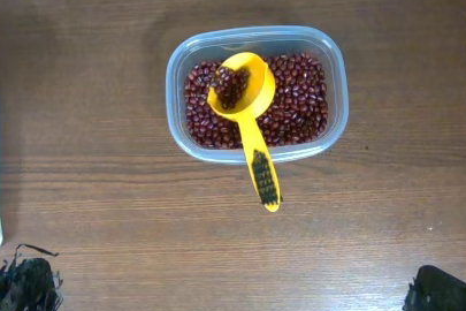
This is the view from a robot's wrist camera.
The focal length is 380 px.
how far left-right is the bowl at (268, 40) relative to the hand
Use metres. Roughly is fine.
right 0.03
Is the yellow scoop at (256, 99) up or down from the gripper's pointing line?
down
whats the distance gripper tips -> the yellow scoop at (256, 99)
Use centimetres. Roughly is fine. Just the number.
25
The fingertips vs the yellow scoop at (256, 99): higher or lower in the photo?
lower
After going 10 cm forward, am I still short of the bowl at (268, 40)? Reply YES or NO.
YES
